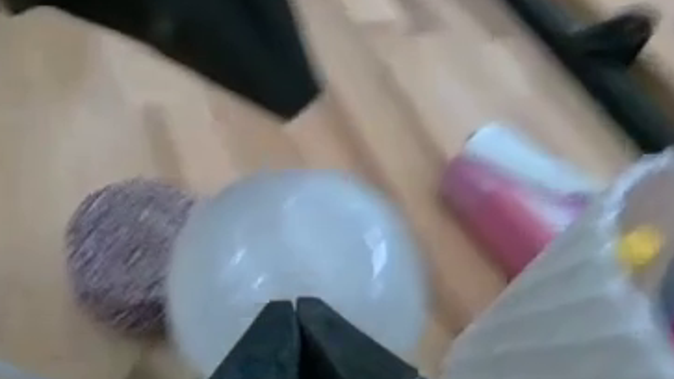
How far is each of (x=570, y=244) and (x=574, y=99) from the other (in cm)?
27.8

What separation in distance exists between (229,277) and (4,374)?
15.2 centimetres

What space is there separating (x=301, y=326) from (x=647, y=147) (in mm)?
392

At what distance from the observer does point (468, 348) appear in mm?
248

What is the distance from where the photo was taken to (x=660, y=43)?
531 millimetres

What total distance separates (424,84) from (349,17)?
0.078 metres

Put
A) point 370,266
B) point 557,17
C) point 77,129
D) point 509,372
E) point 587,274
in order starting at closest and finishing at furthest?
point 370,266, point 587,274, point 509,372, point 77,129, point 557,17

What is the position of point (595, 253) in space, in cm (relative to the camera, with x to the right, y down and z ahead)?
(7.1, 1.9, 18.2)

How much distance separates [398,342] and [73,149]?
234 mm

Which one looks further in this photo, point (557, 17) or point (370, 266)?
point (557, 17)

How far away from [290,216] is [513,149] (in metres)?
0.231

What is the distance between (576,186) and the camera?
0.335m

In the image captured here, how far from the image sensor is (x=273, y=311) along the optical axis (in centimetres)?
9.7

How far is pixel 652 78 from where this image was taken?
49.9cm

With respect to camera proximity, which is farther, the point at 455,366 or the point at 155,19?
the point at 455,366

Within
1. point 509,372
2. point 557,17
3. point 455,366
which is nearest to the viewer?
point 509,372

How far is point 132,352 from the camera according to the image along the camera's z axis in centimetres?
23.7

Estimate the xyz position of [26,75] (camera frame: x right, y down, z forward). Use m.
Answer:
(-0.176, -0.066, 0.322)

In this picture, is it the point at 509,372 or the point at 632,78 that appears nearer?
the point at 509,372

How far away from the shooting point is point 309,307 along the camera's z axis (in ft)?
0.327

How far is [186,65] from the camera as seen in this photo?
14.3 cm

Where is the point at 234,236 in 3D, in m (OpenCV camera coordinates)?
(-0.022, 0.010, 0.126)

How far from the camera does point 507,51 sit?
1.534 ft
